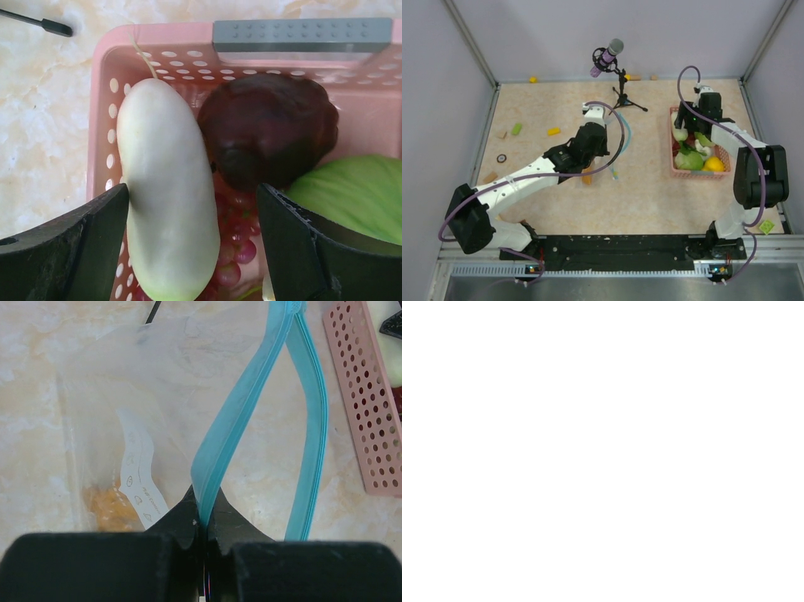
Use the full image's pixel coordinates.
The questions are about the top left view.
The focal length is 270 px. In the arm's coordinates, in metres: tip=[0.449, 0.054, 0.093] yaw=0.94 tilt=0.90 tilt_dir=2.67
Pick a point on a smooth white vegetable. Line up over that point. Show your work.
Smooth white vegetable: at (168, 188)
Where the gripper would land: (192, 189)
Offset right in the image ≈ -0.010 m
Offset up in the image ≈ 0.002 m
Image right, in the arm's axes = (cos(yaw), sin(yaw)) = (cos(0.94), sin(0.94)) = (0.590, 0.808)
Image up, in the arm's axes = (-sin(yaw), cos(yaw)) = (-0.808, 0.590)
Move = offset right × image right + offset up × image up = -0.010 × (0.590, 0.808) + 0.002 × (-0.808, 0.590) = (-0.008, -0.007) m
Goal = tip + move = (0.449, 0.054) + (-0.008, -0.007) = (0.441, 0.047) m
Distance to move = √((-0.008)² + (-0.007)²) = 0.011 m
Already lined up (within 0.02 m)? 0.011 < 0.02, so yes
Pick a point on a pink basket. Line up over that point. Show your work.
Pink basket: at (103, 81)
Where the gripper would land: (192, 189)
Offset right in the image ≈ -0.048 m
Offset up in the image ≈ 0.059 m
Image right, in the arm's axes = (cos(yaw), sin(yaw)) = (cos(0.94), sin(0.94)) = (0.590, 0.808)
Image up, in the arm's axes = (-sin(yaw), cos(yaw)) = (-0.808, 0.590)
Move = offset right × image right + offset up × image up = -0.048 × (0.590, 0.808) + 0.059 × (-0.808, 0.590) = (-0.076, -0.004) m
Goal = tip + move = (0.449, 0.054) + (-0.076, -0.004) = (0.373, 0.050) m
Distance to move = √((-0.076)² + (-0.004)²) = 0.076 m
Already lined up (within 0.02 m)? 0.076 ≥ 0.02, so no
